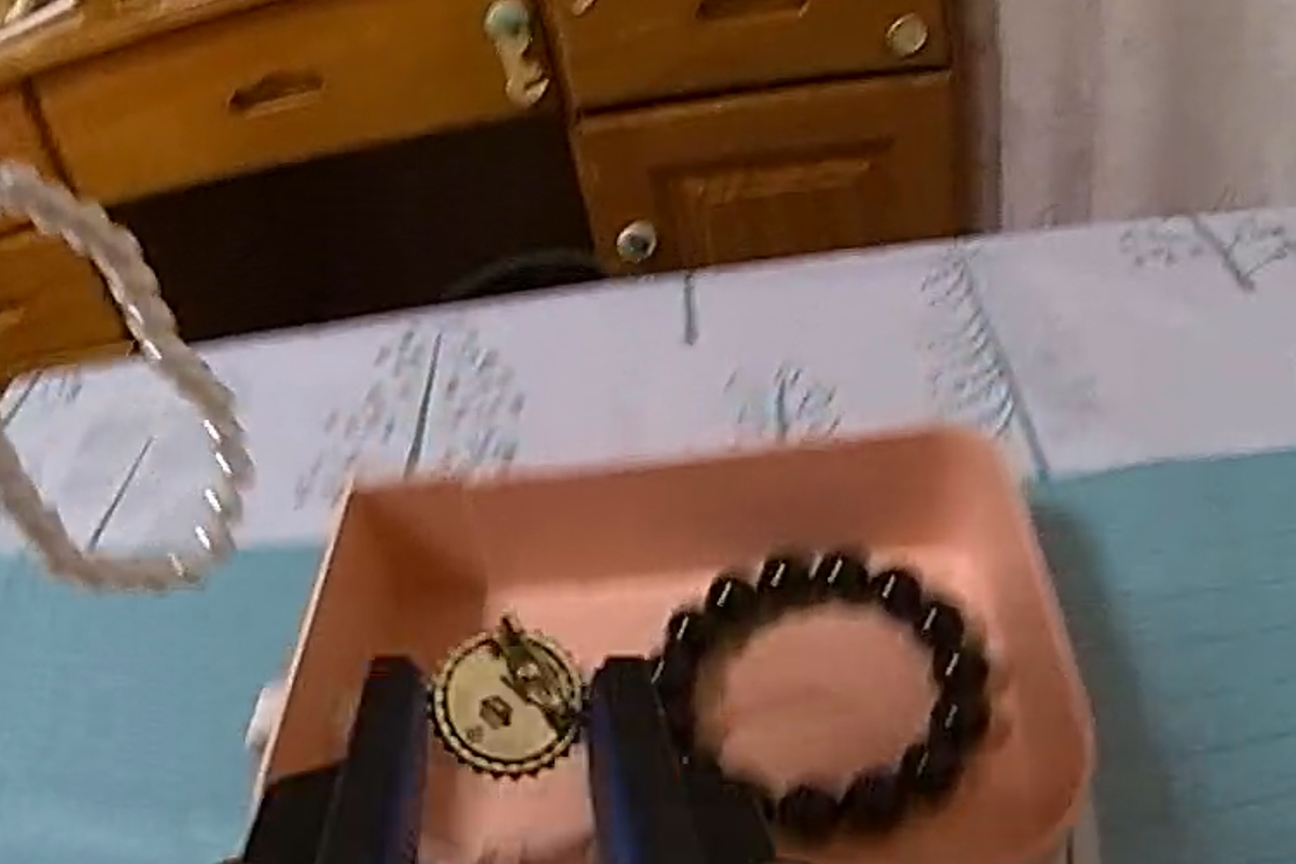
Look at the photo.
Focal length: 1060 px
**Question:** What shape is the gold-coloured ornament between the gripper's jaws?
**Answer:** It is round, with a bumpy, toothed-looking edge.

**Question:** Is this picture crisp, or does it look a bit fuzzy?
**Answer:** A bit fuzzy and blurred

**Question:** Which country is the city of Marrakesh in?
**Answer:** Morocco

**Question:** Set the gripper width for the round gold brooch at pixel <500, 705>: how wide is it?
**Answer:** Roughly 1.9 cm.

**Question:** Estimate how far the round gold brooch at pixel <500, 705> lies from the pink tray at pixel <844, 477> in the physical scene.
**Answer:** Roughly 17.0 cm.

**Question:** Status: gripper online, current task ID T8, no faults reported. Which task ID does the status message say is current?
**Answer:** The current task ID is T8.

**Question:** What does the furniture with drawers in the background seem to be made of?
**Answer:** It seems to be made of wood.

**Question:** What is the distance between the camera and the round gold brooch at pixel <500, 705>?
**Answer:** Roughly 12.7 cm.

